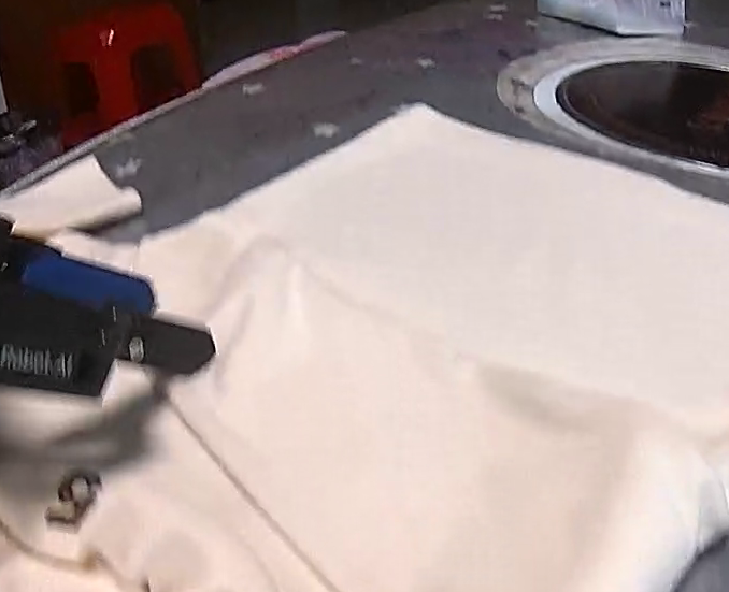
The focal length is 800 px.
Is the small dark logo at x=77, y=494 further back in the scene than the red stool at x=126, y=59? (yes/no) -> no
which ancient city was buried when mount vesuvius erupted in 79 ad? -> pompeii, along with herculaneum
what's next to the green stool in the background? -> the stool is red, not green
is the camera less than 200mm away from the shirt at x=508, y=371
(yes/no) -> no
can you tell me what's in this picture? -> a cream-coloured garment is spread out on a grey surface with pale star-like marks, with part of a gripper at the left edge.
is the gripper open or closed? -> it looks closed or nearly closed, though it's hard to be sure from this angle.
